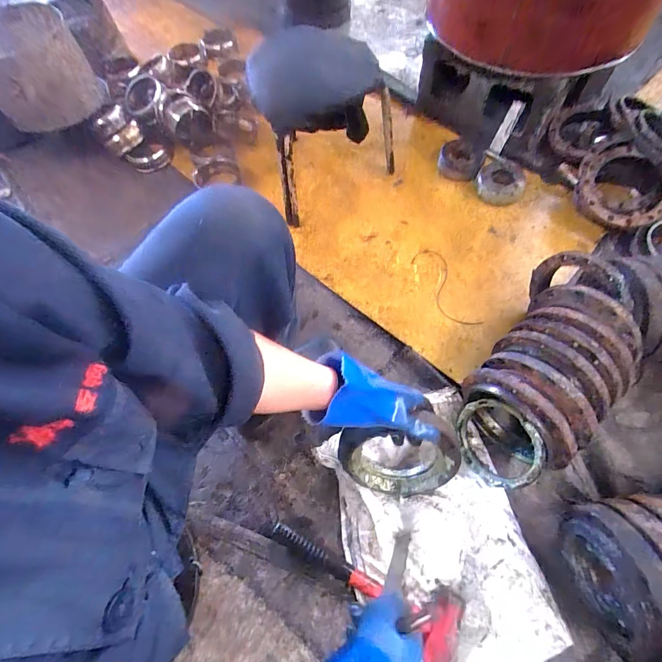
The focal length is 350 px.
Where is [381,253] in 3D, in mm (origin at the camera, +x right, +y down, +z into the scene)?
(130, -195, 869)

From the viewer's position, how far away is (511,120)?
3.031 feet

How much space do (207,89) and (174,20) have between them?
609 mm

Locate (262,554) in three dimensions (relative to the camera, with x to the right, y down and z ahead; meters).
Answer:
(-0.117, 0.389, 0.604)

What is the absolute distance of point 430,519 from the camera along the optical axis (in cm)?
59.6

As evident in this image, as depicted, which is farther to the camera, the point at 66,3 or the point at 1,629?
the point at 66,3

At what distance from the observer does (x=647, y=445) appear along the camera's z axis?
644 millimetres

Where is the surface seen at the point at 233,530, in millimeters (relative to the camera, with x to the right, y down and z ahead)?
(-173, 357, 623)

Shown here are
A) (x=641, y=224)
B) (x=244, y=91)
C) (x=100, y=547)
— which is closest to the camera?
(x=100, y=547)

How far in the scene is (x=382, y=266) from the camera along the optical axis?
854 millimetres

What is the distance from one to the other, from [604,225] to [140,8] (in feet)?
6.806

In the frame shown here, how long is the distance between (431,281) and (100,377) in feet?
2.398

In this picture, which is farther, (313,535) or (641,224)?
(641,224)

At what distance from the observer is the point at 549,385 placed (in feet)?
1.726

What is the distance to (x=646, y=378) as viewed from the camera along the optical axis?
2.239 feet

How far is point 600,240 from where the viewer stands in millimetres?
838

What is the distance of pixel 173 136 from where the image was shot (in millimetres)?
1061

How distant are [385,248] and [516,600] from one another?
2.380 feet

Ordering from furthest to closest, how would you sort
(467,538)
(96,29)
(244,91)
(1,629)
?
1. (96,29)
2. (244,91)
3. (467,538)
4. (1,629)

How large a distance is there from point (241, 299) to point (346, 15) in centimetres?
134.8

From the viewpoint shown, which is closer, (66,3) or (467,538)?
(467,538)

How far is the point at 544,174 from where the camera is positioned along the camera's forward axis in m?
0.937

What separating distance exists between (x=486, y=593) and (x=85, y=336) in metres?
0.638
